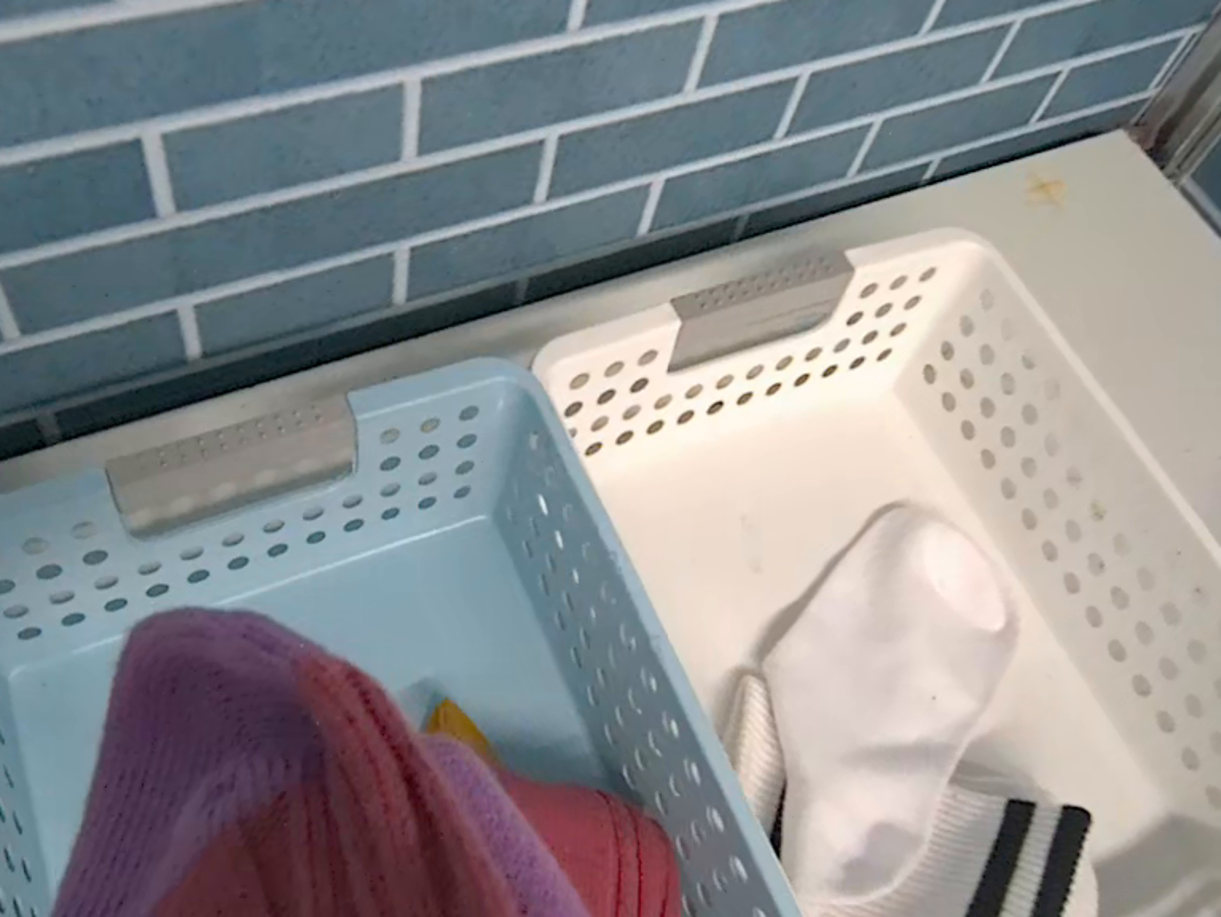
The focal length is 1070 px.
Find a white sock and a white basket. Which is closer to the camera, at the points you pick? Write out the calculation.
White sock: pixel (890, 654), depth ≈ 42.2 cm
White basket: pixel (879, 375), depth ≈ 48.7 cm
Compare the depths: 42.2 < 48.7
Answer: white sock
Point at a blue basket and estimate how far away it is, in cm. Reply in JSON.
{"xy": [443, 562], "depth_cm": 42.0}
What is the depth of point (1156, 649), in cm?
39.6
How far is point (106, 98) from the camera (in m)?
0.327
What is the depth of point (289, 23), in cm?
33.6
